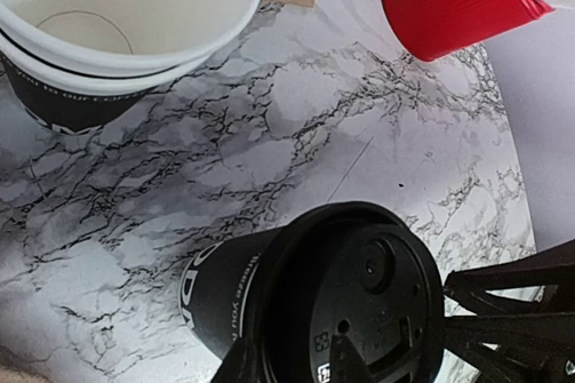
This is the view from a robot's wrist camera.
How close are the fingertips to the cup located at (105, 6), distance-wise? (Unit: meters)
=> around 0.167 meters
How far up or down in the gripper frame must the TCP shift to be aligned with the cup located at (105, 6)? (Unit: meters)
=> up 0.083 meters
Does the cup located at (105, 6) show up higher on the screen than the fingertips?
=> yes
